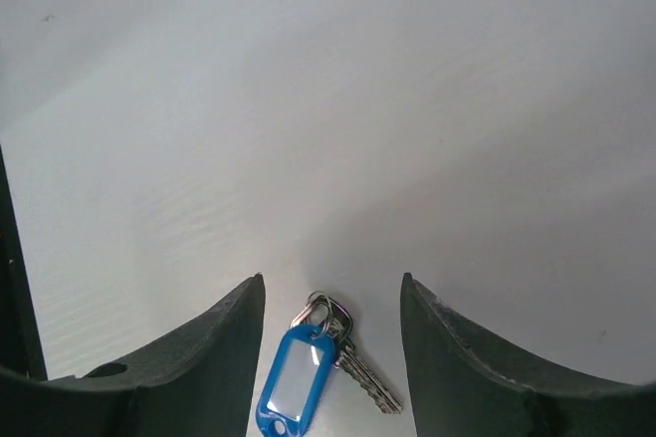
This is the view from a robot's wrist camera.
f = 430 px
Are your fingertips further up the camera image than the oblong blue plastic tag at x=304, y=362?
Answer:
Yep.
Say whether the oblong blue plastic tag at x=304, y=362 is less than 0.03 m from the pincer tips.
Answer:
Nope.
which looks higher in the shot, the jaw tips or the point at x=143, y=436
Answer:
The jaw tips.
